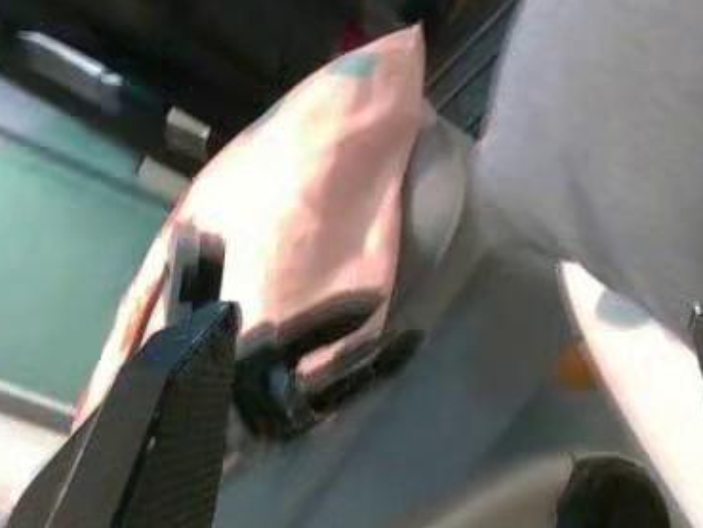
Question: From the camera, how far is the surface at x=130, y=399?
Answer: 3.2 inches

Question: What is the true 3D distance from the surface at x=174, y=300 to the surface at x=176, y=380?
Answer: 12.7 inches

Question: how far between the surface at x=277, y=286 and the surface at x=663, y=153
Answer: 12.5 inches

